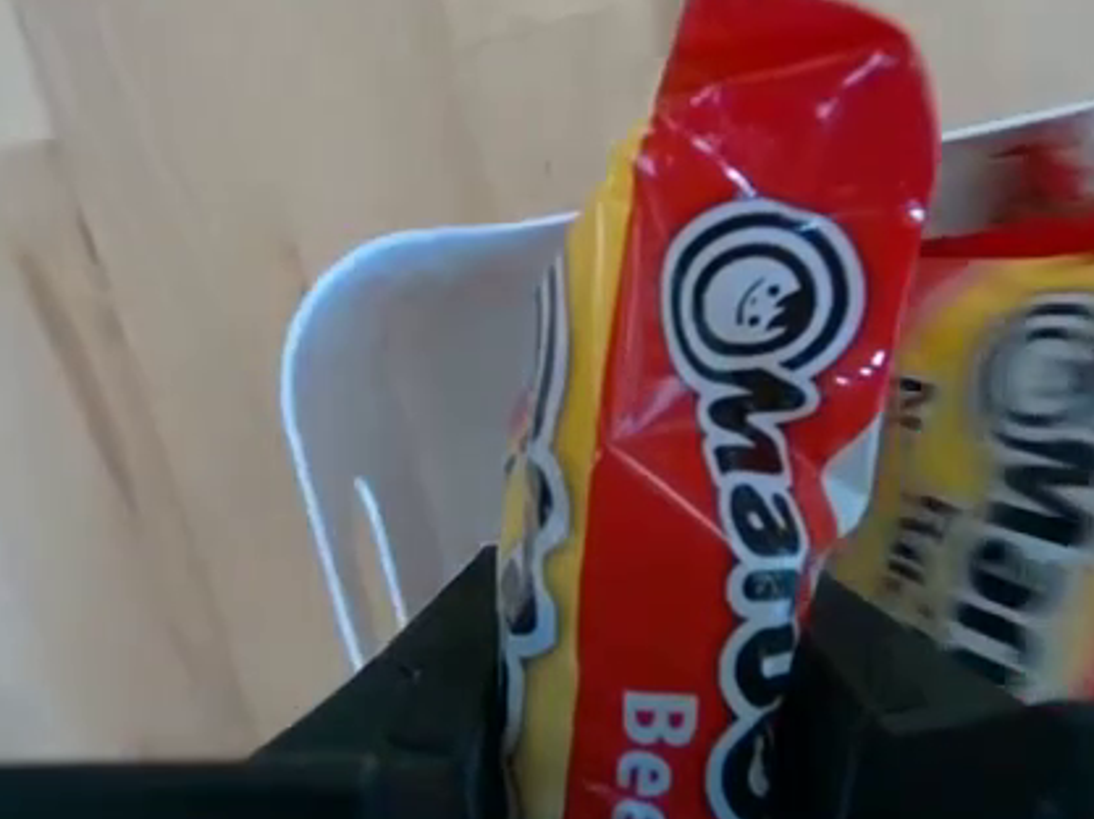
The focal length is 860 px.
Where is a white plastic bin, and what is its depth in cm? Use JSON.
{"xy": [371, 444], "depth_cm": 20.9}
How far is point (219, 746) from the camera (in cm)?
22.3
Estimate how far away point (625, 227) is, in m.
0.064
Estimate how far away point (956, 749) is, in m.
0.054
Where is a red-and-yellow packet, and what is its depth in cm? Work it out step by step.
Position in the image: (704, 471)
Endpoints: (525, 419), (836, 492)
Size in pixels = √((836 − 525)² + (492 − 419)²) = 319 px
Actual size ≈ 2.5 cm
Depth = focal length × actual size ÷ size in pixels = 860 × 2.5 ÷ 319 = 6.7 cm
